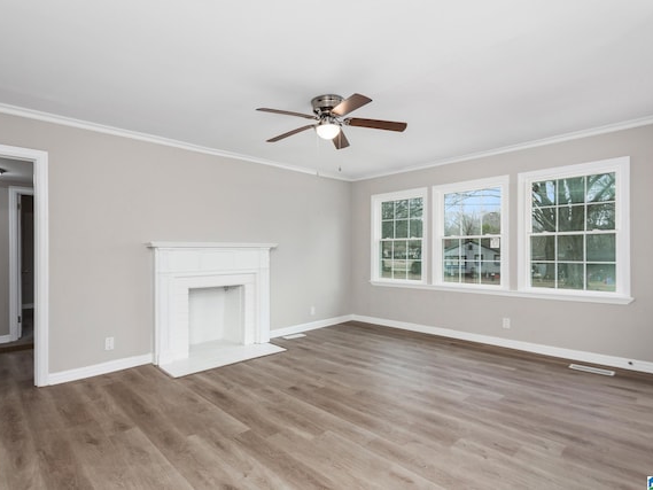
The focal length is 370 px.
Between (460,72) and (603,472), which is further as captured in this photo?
(460,72)

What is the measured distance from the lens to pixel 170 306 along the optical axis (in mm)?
4356

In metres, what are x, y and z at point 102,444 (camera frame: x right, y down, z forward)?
(-1.55, 1.38, 2.52)

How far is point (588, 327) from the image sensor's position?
4.37 meters

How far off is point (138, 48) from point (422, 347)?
4531 mm

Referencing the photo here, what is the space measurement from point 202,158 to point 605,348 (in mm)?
5303

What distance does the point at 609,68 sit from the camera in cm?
283

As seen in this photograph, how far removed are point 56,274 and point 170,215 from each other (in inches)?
53.0

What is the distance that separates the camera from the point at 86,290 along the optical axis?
3.85 m

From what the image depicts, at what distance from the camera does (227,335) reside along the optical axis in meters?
5.35

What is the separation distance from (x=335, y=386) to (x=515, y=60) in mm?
3131

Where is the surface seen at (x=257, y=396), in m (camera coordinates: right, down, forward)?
(-0.63, 1.39, 3.38)

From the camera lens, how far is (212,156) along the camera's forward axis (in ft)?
16.2

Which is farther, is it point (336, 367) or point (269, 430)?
point (336, 367)

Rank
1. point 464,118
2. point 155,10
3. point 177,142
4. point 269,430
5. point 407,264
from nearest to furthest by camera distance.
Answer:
point 155,10
point 269,430
point 464,118
point 177,142
point 407,264

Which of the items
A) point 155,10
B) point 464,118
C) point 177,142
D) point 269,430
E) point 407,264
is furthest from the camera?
point 407,264

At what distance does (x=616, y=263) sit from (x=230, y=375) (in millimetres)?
4422

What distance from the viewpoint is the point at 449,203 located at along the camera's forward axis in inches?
225

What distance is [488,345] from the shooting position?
5.09 m

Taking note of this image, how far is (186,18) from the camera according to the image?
2174 mm

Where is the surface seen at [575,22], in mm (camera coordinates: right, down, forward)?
(1475, -1320, 2253)

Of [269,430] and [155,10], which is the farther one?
[269,430]

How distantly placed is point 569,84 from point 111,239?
461cm
